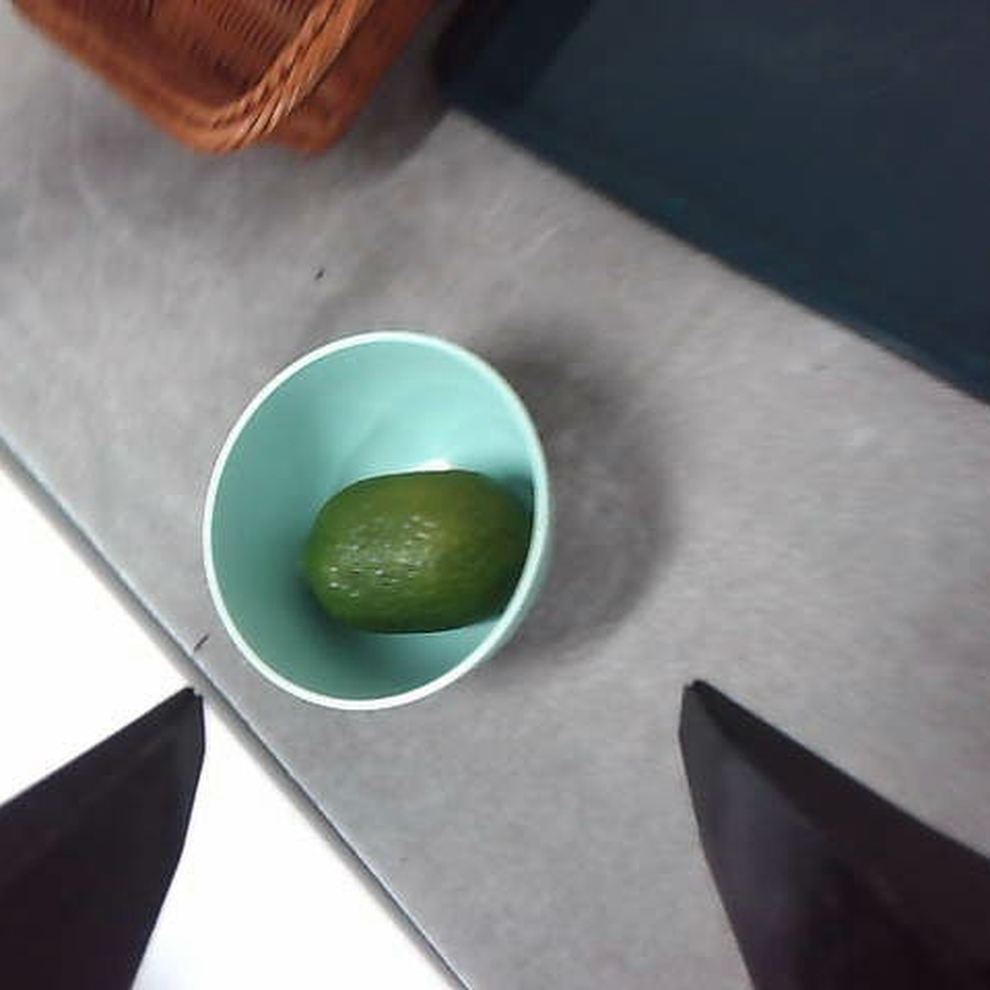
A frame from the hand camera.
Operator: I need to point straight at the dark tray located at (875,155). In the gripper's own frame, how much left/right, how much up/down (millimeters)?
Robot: Right: 139 mm and up: 64 mm.
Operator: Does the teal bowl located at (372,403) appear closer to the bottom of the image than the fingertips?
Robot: No.
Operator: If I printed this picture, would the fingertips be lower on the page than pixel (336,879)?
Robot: No.
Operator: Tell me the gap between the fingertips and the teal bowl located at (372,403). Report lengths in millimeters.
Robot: Approx. 214 mm.
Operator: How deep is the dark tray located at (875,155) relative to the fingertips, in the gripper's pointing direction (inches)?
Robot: Approx. 8.5 in.
